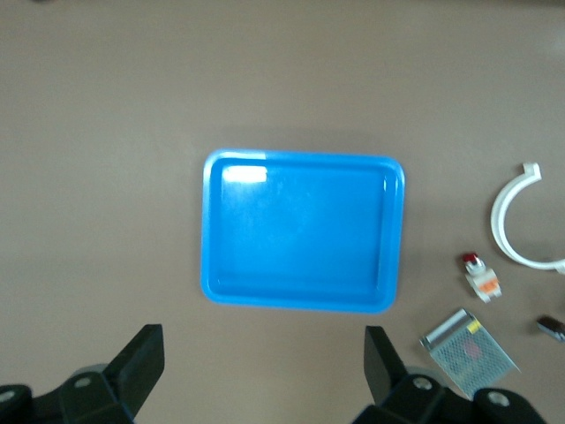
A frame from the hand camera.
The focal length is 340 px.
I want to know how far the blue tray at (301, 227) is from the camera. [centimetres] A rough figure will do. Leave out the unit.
60
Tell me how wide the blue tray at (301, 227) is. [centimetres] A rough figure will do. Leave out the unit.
33
